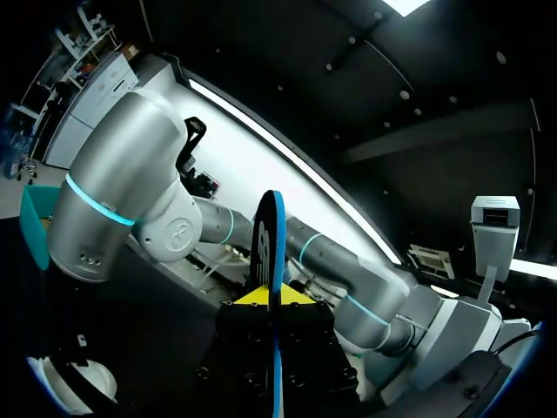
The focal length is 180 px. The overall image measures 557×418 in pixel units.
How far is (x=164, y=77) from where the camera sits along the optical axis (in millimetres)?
2212

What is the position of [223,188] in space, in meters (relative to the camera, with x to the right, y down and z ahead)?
(-0.898, -0.419, 2.960)

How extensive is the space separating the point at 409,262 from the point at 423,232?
3.045 ft

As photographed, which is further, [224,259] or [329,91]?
[224,259]

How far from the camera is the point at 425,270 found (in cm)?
309.8

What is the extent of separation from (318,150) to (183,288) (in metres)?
2.992

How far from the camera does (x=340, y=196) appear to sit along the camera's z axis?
3207 mm

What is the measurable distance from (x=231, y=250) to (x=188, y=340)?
2.062 metres

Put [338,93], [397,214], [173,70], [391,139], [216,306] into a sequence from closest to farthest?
[216,306]
[391,139]
[338,93]
[173,70]
[397,214]

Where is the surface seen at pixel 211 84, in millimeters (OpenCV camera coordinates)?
(-1116, -2174, 2404)

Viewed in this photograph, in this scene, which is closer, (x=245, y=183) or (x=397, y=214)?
(x=245, y=183)

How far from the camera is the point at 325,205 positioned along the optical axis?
3.582 metres

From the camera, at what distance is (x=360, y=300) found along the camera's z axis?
0.289m

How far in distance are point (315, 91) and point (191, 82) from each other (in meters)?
2.065

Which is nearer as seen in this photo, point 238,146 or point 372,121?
point 372,121

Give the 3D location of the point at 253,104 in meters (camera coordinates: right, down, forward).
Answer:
(-0.397, -1.856, 2.707)

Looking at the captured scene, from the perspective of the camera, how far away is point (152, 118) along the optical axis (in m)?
0.113

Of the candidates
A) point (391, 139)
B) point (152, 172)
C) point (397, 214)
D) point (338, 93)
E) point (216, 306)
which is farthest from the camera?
point (397, 214)

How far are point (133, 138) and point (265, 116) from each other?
3104 millimetres

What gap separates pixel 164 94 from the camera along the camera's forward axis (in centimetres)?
254.9

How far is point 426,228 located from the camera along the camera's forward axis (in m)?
3.027

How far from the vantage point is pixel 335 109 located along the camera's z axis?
2350mm

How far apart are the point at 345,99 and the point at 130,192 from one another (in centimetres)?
266.9
